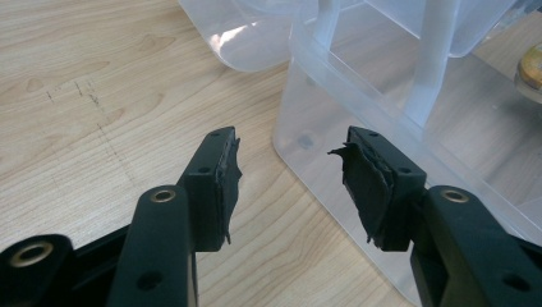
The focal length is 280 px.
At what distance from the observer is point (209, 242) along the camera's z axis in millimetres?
83

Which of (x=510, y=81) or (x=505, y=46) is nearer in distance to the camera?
(x=510, y=81)

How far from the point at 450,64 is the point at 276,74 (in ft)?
0.709

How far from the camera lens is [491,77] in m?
0.323

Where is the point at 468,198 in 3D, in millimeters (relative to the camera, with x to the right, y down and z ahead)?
(51, 12, 72)

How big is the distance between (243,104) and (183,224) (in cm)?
18.9

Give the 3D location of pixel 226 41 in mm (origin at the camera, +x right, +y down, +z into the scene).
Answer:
(-43, -110, 271)

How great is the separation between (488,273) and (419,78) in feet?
0.272

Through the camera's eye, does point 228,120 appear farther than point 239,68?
No

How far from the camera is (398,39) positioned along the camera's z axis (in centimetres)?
33.8

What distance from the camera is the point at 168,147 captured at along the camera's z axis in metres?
0.209

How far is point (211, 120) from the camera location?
0.228 meters

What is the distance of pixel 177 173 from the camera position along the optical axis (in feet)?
0.652

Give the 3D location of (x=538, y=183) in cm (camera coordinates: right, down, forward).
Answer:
(24.0, 2.7, 24.7)

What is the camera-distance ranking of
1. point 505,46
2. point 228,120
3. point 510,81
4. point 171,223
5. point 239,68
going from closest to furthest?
point 171,223 → point 228,120 → point 239,68 → point 510,81 → point 505,46

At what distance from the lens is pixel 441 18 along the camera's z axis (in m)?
0.096

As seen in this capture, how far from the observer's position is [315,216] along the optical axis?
198mm

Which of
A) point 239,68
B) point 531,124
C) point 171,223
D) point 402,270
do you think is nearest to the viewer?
point 171,223

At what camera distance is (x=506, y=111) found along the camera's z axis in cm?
29.3

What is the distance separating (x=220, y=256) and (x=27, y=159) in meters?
0.148

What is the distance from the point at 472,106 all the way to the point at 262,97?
22.2 cm

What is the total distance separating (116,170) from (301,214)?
0.133 meters

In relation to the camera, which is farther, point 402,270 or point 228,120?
point 228,120
